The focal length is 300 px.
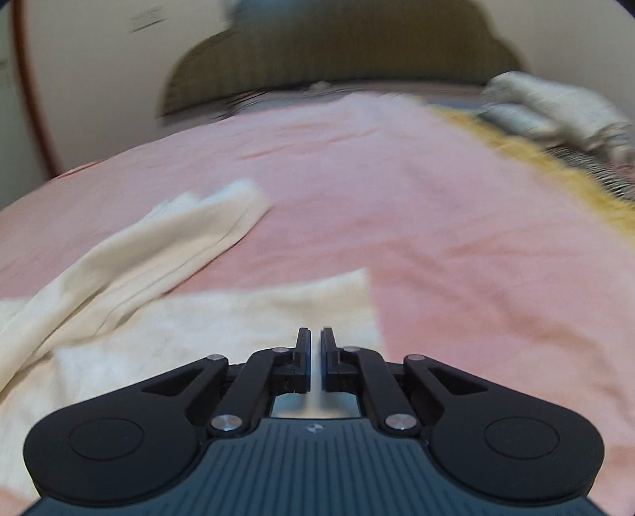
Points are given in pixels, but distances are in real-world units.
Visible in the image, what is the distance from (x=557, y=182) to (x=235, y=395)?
43.3 centimetres

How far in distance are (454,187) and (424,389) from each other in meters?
0.247

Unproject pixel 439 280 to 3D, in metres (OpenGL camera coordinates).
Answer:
(0.075, -0.007, -0.178)

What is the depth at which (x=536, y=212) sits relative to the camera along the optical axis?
227 millimetres

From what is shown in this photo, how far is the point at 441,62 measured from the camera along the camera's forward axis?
1133 mm

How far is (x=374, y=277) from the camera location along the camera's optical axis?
0.605 feet

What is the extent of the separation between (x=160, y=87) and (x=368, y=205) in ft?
4.414

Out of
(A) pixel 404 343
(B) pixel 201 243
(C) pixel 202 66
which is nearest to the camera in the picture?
(A) pixel 404 343

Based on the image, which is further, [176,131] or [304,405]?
[176,131]

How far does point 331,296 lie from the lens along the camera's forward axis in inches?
6.88

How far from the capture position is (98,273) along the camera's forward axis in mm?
175

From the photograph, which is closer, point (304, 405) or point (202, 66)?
point (304, 405)

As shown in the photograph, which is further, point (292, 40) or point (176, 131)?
point (176, 131)

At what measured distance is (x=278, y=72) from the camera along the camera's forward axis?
1.081 meters

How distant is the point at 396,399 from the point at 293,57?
1378 millimetres

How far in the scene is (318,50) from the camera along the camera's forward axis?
104.5cm

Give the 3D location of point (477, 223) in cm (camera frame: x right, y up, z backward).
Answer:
(12.9, 3.7, -21.7)

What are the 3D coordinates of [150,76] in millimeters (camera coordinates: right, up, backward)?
(-788, 881, -973)

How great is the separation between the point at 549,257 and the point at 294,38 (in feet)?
4.299

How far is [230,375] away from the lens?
3.40 inches

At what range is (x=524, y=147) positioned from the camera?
0.381 meters

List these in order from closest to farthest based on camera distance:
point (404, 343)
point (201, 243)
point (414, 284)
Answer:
point (404, 343) < point (414, 284) < point (201, 243)

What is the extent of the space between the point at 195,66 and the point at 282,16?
436 mm
